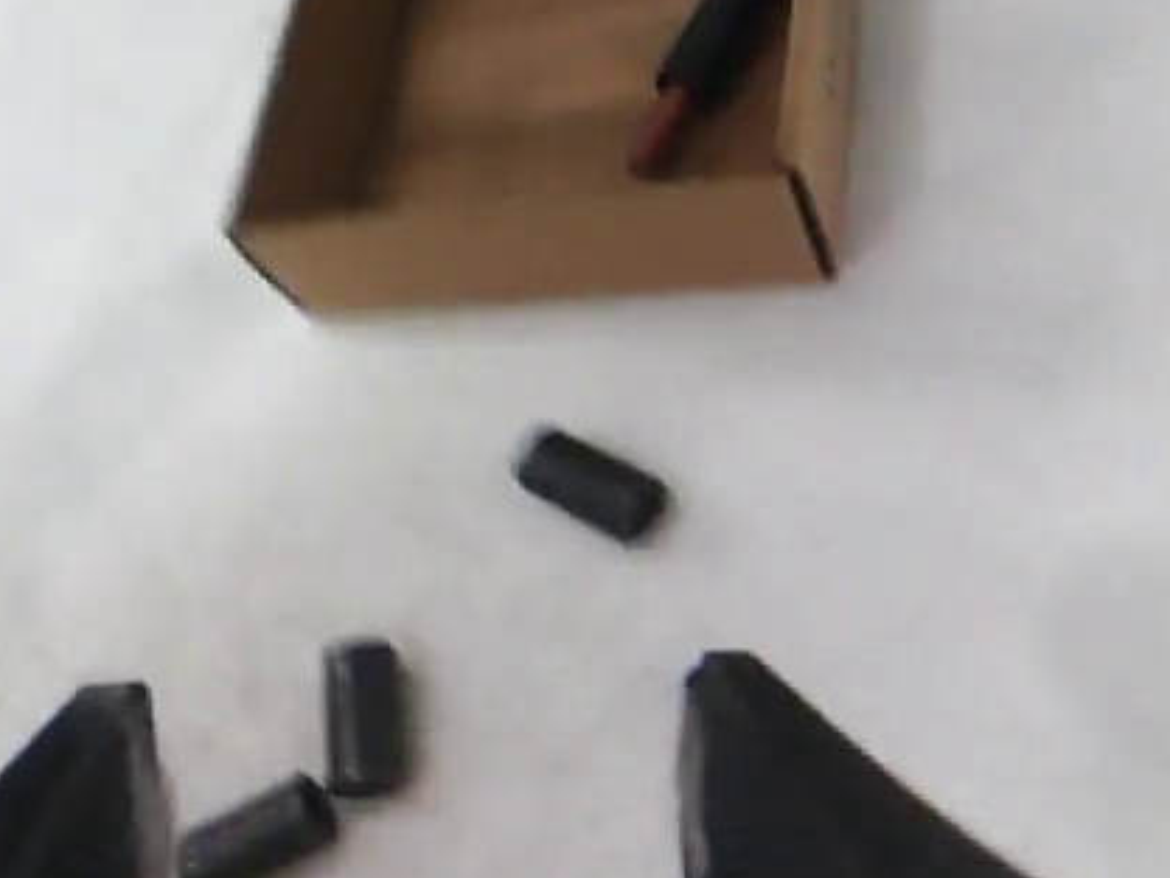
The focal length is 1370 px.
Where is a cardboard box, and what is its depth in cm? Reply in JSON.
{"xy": [461, 93], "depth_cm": 37.3}
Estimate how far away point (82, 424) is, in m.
0.363
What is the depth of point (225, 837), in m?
0.273
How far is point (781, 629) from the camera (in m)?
0.262
